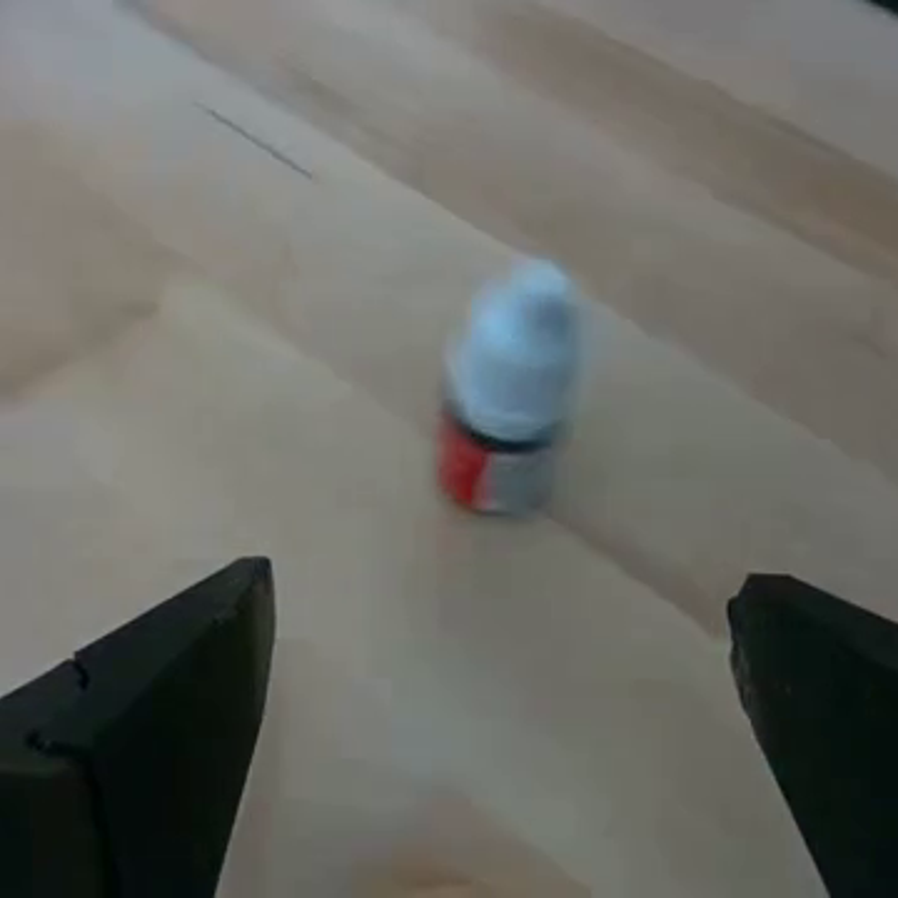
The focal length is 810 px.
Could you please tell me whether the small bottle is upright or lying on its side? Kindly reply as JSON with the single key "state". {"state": "upright"}
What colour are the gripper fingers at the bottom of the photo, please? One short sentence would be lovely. The gripper fingers are black.
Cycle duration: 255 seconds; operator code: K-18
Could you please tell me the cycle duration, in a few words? 255 seconds
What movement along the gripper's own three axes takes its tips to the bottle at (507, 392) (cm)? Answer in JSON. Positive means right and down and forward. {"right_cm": -0.1, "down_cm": -2.8, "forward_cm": 0.3}
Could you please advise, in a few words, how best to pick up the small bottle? Grip its sides gently, without squeezing hard
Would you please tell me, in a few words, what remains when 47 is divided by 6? A remainder of 5
